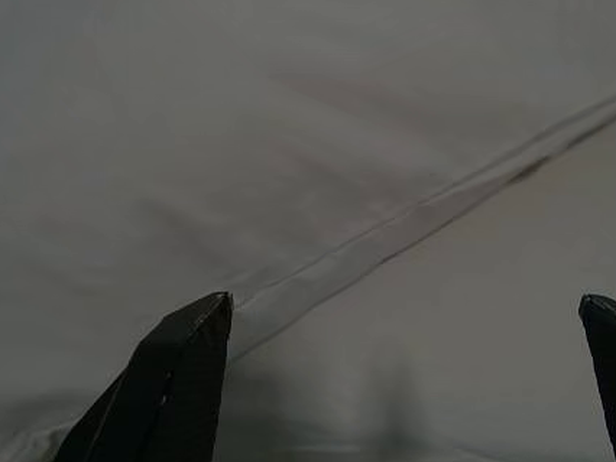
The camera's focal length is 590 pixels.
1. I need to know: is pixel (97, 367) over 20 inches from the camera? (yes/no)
No
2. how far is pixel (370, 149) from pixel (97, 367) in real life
5.6 inches
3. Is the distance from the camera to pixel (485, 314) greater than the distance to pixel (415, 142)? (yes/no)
Yes
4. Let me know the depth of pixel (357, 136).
10.1 inches
